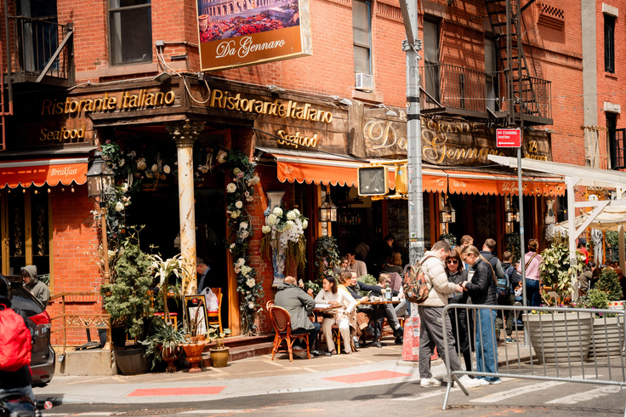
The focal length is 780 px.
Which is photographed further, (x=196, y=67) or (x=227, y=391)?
(x=196, y=67)

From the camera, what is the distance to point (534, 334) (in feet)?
39.8

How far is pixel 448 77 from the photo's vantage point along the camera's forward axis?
65.9ft

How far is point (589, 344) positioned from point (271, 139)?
692cm

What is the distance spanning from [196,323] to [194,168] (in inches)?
121

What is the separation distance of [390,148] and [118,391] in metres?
9.41

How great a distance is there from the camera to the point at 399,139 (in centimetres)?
1846

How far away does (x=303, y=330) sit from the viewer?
13491mm

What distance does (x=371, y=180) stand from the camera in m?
13.0

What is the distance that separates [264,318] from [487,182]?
310 inches

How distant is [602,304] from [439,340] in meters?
4.05

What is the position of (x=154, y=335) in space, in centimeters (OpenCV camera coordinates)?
(-257, 206, 1263)

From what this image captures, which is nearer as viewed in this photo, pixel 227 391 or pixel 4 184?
pixel 227 391

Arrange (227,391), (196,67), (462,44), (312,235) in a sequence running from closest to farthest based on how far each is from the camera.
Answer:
(227,391), (196,67), (312,235), (462,44)

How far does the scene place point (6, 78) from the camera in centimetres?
1381

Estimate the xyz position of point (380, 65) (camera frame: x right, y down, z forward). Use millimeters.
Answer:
(1572, -3333, 18138)

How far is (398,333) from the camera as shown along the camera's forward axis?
15.7 m

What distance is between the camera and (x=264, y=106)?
1505 cm

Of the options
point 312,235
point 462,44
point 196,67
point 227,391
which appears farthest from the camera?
point 462,44

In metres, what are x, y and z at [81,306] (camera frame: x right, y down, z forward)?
(-4.16, 1.76, 14.02)

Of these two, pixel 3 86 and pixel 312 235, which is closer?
pixel 3 86

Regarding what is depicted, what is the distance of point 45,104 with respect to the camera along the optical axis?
14.4 metres

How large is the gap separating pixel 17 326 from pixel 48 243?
8681 mm
